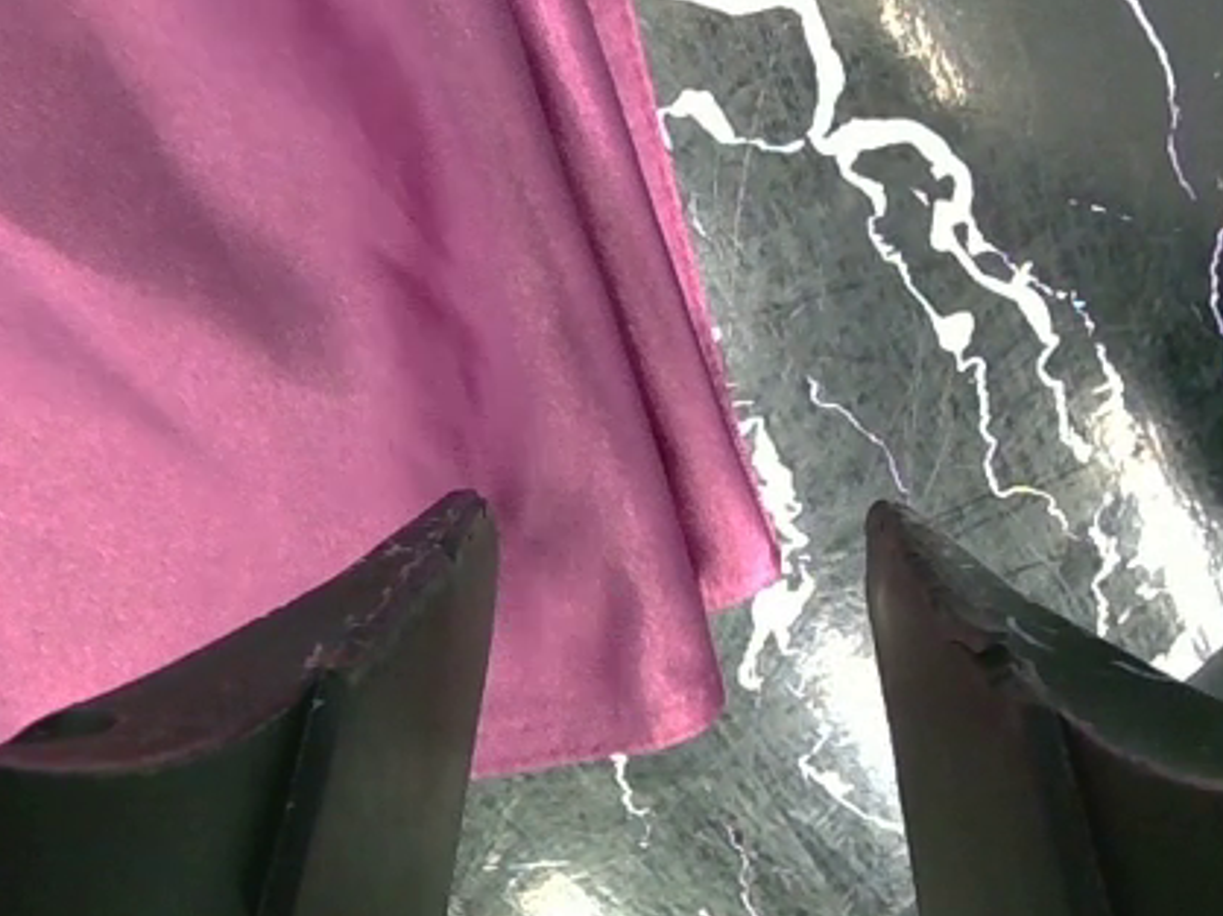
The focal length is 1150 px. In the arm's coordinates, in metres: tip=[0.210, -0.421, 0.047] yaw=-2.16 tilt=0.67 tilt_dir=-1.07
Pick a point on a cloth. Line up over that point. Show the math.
Cloth: at (220, 209)
Spot straight below the gripper: (637, 469)
Offset right in the image ≈ -0.054 m
Offset up in the image ≈ 0.040 m
Image right, in the arm's axes = (cos(yaw), sin(yaw)) = (cos(-2.16), sin(-2.16)) = (-0.556, -0.831)
Image up, in the arm's axes = (-sin(yaw), cos(yaw)) = (0.831, -0.556)
Move = offset right * image right + offset up * image up = -0.054 * (-0.556, -0.831) + 0.040 * (0.831, -0.556) = (0.063, 0.023) m
Target = tip + move = (0.210, -0.421) + (0.063, 0.023) = (0.273, -0.398) m
Distance to move = sqrt(0.063^2 + 0.023^2) = 0.067 m
Lined up before the move (within 0.02 m)? 0.067 >= 0.02, so no
